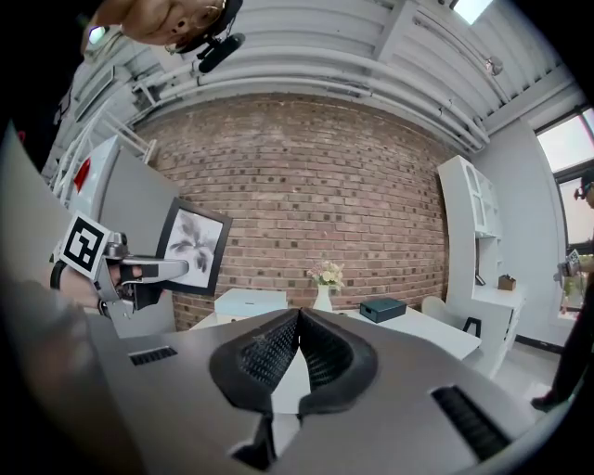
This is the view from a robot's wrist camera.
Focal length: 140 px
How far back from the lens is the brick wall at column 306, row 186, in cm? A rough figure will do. 91 centimeters.
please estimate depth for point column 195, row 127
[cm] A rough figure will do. 91 centimeters.
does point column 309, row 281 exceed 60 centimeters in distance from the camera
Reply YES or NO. YES.
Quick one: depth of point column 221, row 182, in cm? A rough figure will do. 88 centimeters.
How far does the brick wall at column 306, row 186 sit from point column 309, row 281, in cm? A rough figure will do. 62 centimeters.
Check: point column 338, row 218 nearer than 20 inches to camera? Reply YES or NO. NO.
